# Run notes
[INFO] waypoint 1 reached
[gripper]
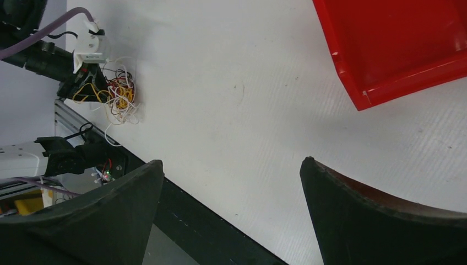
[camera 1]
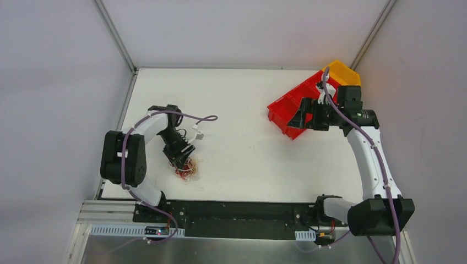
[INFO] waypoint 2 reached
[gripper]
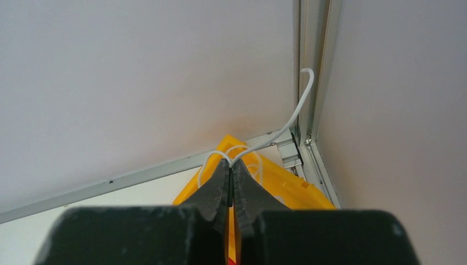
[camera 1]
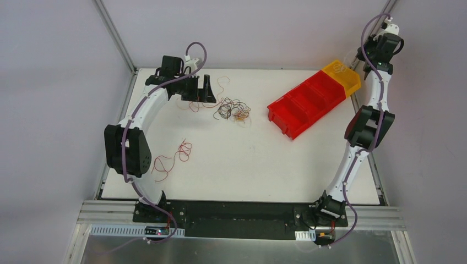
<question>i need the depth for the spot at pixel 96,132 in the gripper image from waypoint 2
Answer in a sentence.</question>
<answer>That's 12.0 inches.</answer>
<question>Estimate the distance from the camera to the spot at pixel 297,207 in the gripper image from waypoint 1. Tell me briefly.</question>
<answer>Somewhere near 13.9 inches.</answer>
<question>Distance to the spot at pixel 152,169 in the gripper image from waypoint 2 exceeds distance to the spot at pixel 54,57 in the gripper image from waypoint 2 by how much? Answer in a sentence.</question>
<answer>It's 9.1 inches farther away.</answer>
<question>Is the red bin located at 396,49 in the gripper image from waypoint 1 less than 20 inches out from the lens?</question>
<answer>yep</answer>
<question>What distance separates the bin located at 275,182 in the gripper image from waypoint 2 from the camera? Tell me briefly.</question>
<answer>Around 11.6 inches.</answer>
